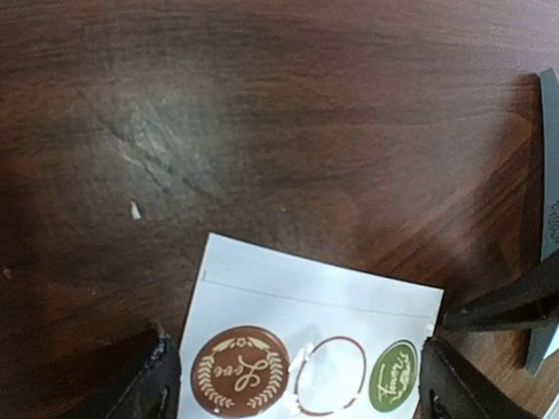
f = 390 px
Input: Does steering the gripper right carry it toward the green seal? Format: JSON
Output: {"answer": true}
Input: Would moving the gripper ahead by 0.6 inches carry its fingertips past the green seal? Format: JSON
Output: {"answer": false}
